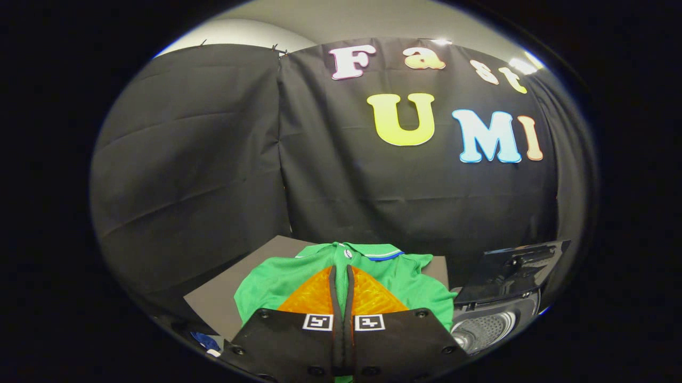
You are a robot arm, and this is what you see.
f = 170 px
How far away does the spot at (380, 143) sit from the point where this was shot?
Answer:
0.782 m.
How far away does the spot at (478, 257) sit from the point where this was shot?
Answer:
0.745 m.
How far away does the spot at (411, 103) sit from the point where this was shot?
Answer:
0.691 m.
